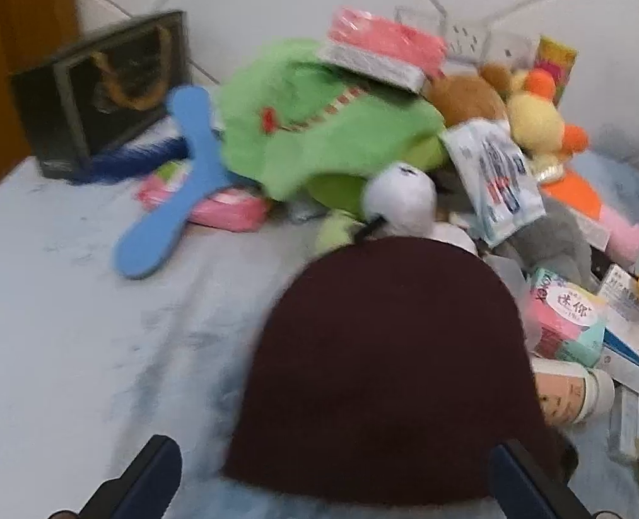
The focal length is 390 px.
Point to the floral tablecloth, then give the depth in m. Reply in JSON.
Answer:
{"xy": [36, 346], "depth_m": 0.287}

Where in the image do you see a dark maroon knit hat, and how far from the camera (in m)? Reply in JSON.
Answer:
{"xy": [386, 374], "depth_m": 0.213}

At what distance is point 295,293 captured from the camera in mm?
273

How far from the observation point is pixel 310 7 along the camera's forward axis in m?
0.595

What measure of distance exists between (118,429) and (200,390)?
0.239 ft

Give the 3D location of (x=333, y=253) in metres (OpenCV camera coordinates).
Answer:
(0.010, -0.004, 0.280)

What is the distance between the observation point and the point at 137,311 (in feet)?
1.043

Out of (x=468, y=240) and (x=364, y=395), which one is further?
(x=468, y=240)

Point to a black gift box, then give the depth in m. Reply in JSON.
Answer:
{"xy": [106, 87], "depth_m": 0.434}

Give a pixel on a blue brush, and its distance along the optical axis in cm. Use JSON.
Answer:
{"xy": [172, 201], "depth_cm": 36.9}

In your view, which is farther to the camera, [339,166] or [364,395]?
[339,166]

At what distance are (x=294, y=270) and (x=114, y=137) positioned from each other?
35.5 centimetres

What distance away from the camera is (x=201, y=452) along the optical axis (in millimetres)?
236

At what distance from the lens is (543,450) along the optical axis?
184 millimetres

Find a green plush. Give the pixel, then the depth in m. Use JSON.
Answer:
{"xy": [327, 125], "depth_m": 0.303}

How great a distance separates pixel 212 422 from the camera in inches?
9.92

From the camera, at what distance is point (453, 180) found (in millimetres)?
403

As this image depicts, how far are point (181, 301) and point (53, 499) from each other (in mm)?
203

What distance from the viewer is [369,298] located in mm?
247

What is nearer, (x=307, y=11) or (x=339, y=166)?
(x=339, y=166)

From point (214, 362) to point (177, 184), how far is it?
0.206 metres

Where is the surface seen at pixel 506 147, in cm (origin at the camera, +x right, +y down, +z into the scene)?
(16.8, -10.9, 31.9)
